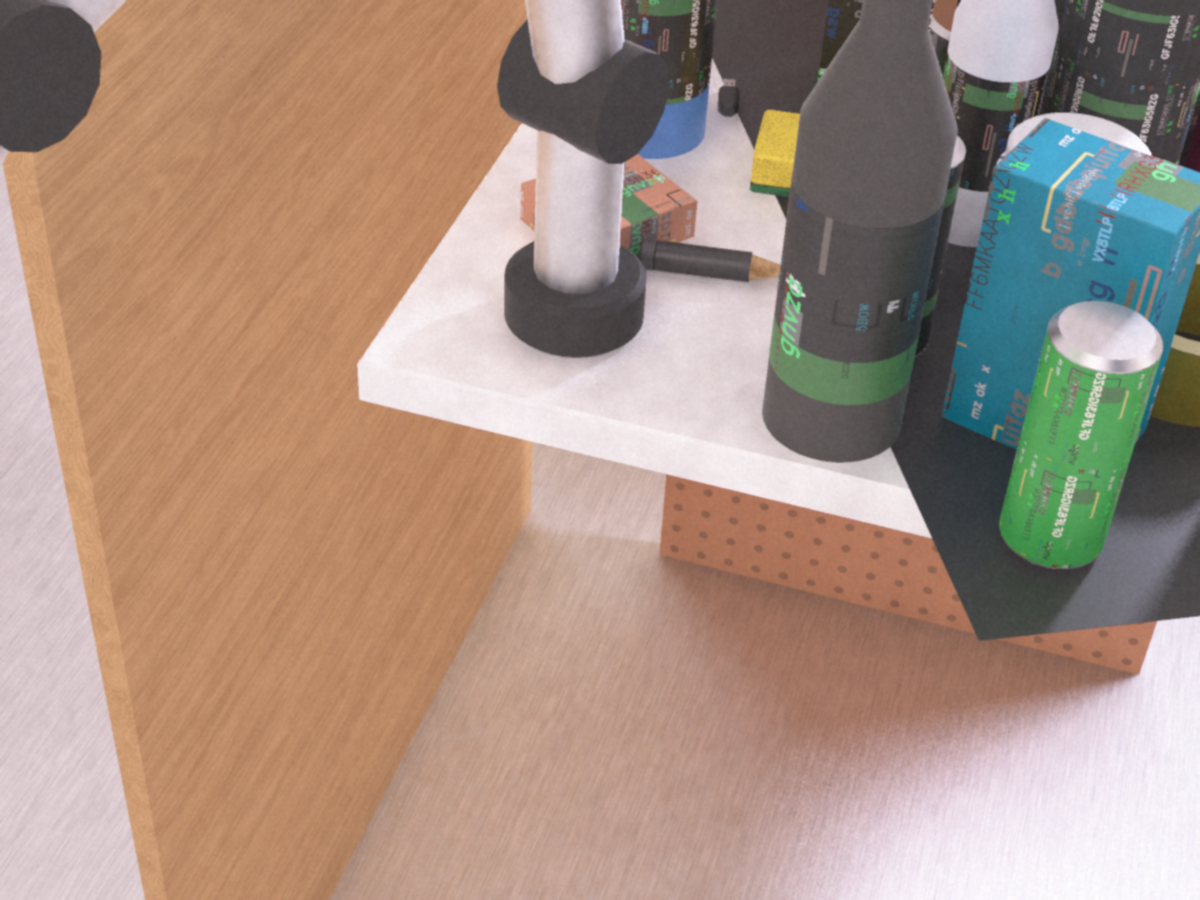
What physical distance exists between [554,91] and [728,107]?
0.32 meters

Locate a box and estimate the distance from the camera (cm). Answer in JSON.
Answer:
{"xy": [1065, 253], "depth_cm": 93.2}

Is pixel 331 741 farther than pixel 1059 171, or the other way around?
pixel 331 741

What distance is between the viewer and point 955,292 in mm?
1125

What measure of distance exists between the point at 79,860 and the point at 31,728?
19.1 centimetres

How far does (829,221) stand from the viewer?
2.987ft

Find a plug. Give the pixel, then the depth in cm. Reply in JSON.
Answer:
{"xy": [728, 98], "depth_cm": 126.1}

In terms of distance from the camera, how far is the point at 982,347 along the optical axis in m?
0.99

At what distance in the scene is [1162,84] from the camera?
1100 millimetres

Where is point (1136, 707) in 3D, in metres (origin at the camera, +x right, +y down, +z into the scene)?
(0.601, 0.289, 2.114)

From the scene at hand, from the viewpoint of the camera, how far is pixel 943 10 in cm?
131.9

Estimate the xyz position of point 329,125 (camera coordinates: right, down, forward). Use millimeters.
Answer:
(-202, -242, 1409)

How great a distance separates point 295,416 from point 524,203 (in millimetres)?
402

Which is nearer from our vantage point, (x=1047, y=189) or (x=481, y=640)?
(x=1047, y=189)

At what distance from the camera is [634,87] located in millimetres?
966

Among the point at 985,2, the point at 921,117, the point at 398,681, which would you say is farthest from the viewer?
the point at 398,681

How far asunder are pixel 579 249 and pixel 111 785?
1.16 metres

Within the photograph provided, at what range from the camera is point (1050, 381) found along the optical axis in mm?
883

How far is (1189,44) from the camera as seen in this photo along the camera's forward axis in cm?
108.7
